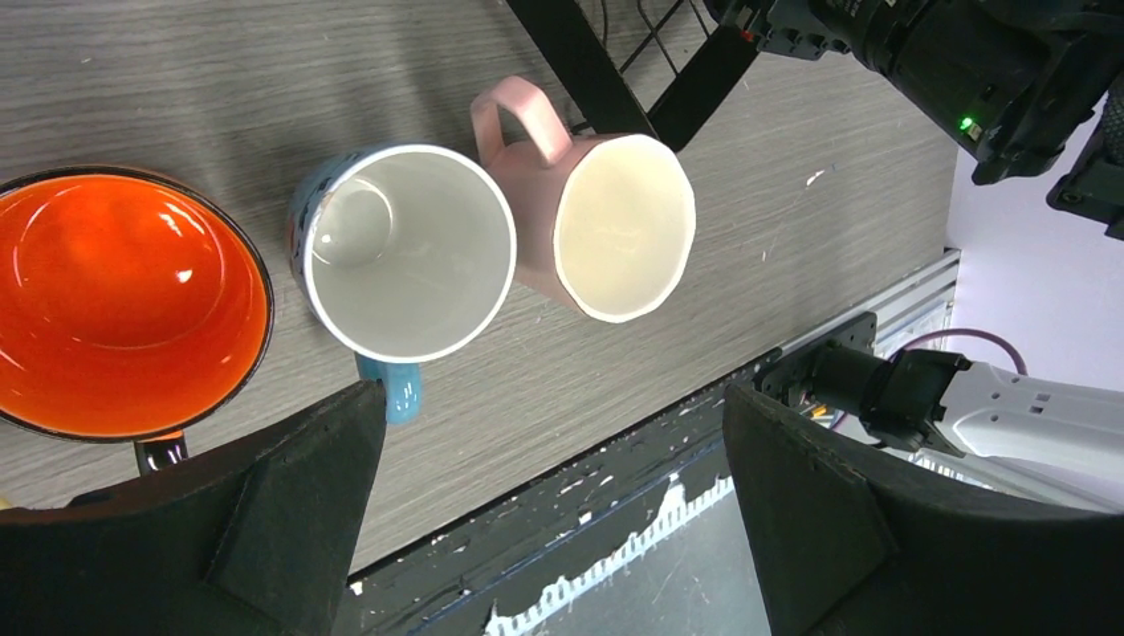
Which has more distance from the camera: the light blue cup near <399, 212> or the orange cup near <138, 292>? -> the light blue cup
depth of the pink cup near <598, 192>
No need to be exact. -> 0.27 meters
How long is the pink cup near <598, 192> in actual size? No need to be exact. -> 0.11 meters
Judging by the image, how wide do you think the pink cup near <598, 192> is? No need to be exact. -> 0.07 meters
If I drew a straight line from the orange cup near <138, 292> to the light blue cup near <399, 212>, how long would it be? No need to be exact. -> 0.12 meters
